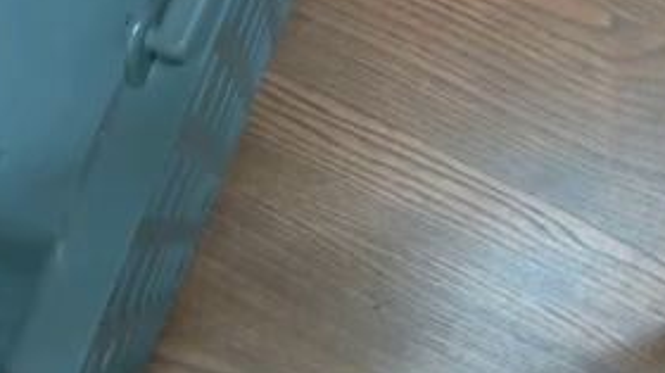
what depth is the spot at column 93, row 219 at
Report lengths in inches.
Somewhere near 8.7 inches.
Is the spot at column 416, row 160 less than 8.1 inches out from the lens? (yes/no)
no
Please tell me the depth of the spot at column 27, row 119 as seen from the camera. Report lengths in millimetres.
457 millimetres from the camera.
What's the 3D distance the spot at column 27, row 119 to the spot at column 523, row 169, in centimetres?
About 28.4 centimetres, straight-line.
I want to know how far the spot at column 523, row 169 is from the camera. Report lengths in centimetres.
It's 44.7 centimetres away.
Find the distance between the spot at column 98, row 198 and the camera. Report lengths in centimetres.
Roughly 22.0 centimetres.
